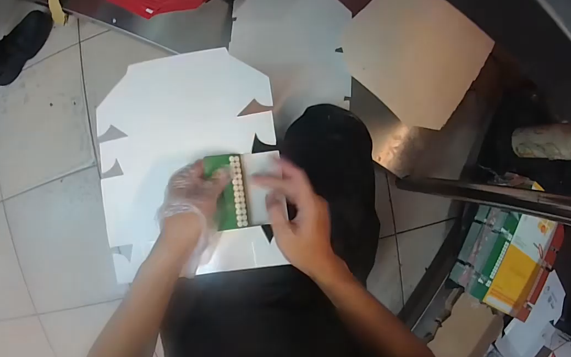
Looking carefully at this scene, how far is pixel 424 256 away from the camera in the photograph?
0.95 m

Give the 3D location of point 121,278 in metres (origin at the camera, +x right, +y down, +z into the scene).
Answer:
(-0.254, 0.148, 0.462)

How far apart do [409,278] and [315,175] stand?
1.905 feet

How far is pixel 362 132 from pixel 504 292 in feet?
1.84

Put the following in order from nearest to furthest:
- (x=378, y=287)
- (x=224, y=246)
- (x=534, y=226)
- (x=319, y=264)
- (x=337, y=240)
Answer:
(x=319, y=264) < (x=224, y=246) < (x=337, y=240) < (x=534, y=226) < (x=378, y=287)

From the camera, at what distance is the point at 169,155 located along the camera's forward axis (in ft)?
1.59

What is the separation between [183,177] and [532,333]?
3.722ft

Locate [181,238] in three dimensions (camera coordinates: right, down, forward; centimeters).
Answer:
(-12.6, 7.1, 39.3)

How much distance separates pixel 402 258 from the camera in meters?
0.95

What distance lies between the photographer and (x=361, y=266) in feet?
1.84

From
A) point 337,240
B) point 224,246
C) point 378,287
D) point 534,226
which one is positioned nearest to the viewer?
point 224,246

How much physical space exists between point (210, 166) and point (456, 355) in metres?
0.80

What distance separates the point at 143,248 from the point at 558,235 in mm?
1034

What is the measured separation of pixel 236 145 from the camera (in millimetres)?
495

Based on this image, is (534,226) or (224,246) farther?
(534,226)

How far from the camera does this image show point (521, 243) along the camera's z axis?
2.292 feet

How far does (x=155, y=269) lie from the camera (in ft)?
1.23

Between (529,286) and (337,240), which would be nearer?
(337,240)

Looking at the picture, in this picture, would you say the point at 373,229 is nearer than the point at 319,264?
No

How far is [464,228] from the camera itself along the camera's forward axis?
2.664 ft

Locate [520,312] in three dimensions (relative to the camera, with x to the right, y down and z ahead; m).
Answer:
(0.654, 0.336, 0.710)

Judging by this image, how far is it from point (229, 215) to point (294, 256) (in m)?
0.11

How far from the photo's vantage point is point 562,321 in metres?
0.84
